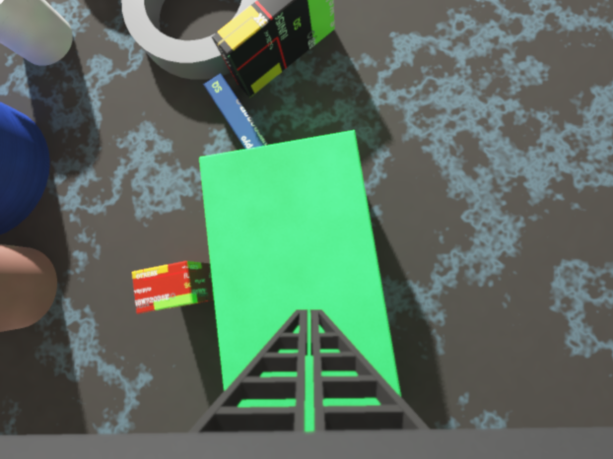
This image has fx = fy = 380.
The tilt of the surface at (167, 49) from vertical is 90°.
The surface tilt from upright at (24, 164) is 0°.
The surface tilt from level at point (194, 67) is 89°.
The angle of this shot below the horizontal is 81°.
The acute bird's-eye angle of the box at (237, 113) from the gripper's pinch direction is 57°.
